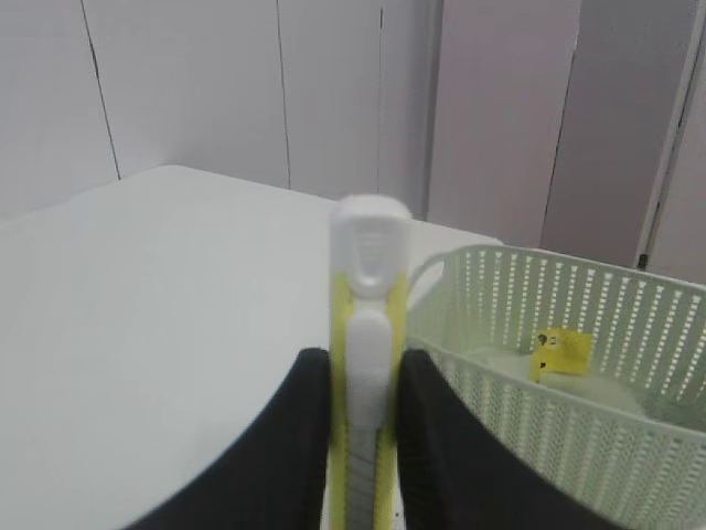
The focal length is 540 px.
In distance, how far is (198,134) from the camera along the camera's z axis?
96.6 centimetres

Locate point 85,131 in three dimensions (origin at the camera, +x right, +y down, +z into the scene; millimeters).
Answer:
(-385, -165, 786)

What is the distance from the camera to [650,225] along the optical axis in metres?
1.545

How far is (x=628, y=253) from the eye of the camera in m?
1.585

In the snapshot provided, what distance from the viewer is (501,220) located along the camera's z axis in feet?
6.069

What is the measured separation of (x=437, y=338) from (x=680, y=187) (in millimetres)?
1327

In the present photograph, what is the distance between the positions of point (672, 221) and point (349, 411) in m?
1.637

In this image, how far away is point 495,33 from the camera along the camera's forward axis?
1.616 meters

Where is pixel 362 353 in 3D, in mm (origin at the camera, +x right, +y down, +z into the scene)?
(2, 20, 102)

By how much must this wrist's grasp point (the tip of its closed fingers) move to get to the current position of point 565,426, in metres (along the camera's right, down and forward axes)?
(0.107, 0.061, 0.161)

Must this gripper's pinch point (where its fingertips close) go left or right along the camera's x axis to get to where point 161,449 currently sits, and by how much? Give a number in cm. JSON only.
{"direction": "left", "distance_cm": 13.0}

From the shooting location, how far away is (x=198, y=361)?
446 mm

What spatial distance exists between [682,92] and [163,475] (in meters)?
1.501

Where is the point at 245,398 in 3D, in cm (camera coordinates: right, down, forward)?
(-8.1, 11.3, 40.7)

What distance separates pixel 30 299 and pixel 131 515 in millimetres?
302

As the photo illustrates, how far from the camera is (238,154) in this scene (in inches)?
41.85

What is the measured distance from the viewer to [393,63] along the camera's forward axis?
1513 mm

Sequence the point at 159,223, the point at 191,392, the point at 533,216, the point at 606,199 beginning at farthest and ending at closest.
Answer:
1. the point at 533,216
2. the point at 606,199
3. the point at 159,223
4. the point at 191,392

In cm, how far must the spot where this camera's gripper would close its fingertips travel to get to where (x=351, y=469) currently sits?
1.7

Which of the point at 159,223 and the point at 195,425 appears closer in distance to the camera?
the point at 195,425

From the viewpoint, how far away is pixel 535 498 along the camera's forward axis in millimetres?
67

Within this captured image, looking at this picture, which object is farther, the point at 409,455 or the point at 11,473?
the point at 11,473

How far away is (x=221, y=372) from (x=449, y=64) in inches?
57.28

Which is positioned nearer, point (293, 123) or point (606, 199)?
point (293, 123)

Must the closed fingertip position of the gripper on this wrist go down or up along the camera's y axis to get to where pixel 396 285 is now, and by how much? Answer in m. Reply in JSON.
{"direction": "up", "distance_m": 0.025}

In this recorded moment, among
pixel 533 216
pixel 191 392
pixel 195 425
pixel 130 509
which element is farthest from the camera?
pixel 533 216

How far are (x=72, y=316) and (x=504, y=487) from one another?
20.43 inches
